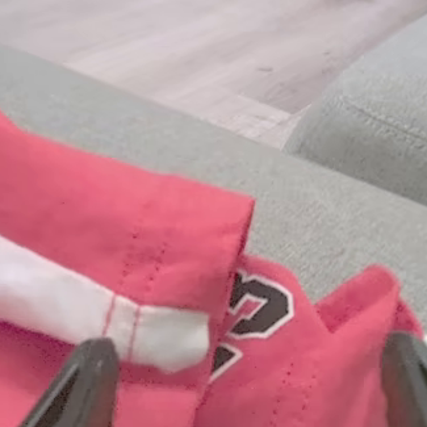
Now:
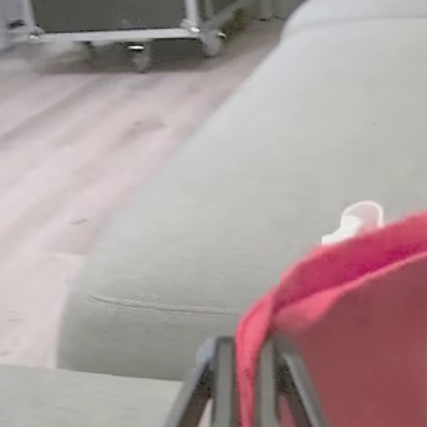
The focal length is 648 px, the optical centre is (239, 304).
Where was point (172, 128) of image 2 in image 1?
[384, 6]
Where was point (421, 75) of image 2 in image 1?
out of view
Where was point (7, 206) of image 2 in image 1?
[194, 32]
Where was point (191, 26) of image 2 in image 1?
out of view
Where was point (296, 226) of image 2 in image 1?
out of view
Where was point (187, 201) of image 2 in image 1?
out of view
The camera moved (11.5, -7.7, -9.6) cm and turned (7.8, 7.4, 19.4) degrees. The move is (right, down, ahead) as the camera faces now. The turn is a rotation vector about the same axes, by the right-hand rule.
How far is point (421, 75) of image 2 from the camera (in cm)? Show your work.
Same point in image 1: out of view, so can't triangulate
Depth by eye ≈ 92.1 cm
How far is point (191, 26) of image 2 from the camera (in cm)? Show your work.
Same point in image 1: out of view, so can't triangulate
Depth by eye ≈ 244.1 cm
